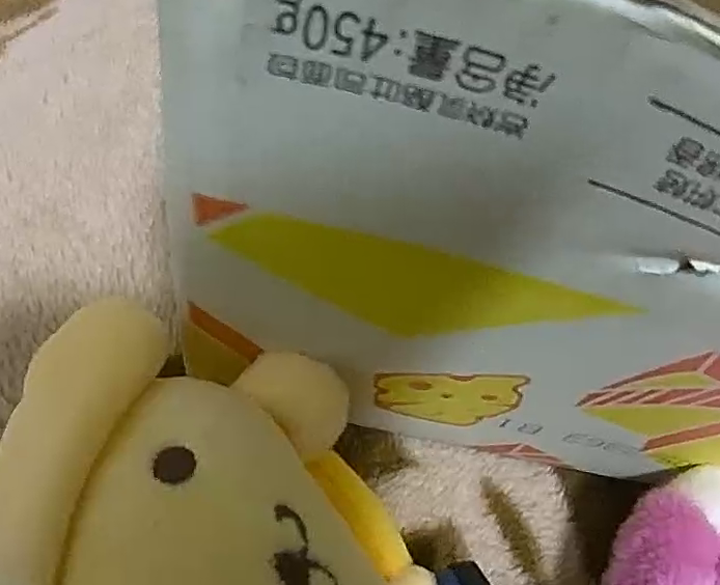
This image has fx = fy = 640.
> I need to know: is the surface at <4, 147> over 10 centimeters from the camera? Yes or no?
Yes
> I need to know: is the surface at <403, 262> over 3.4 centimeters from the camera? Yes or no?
Yes
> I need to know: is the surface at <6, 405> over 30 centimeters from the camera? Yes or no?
No
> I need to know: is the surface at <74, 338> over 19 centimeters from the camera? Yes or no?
No
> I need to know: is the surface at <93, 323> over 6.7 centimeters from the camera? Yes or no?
Yes
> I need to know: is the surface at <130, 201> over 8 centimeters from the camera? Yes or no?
Yes
